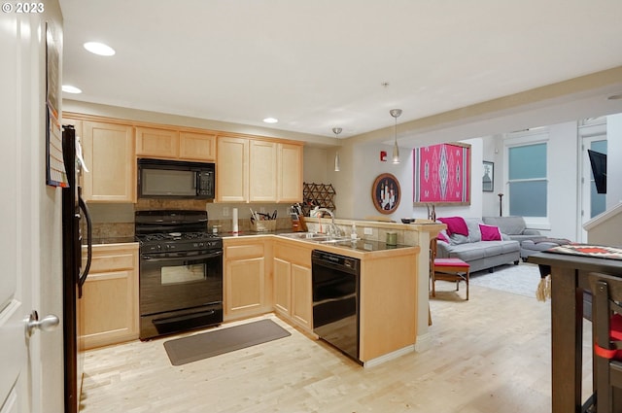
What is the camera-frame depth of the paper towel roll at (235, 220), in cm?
414.1
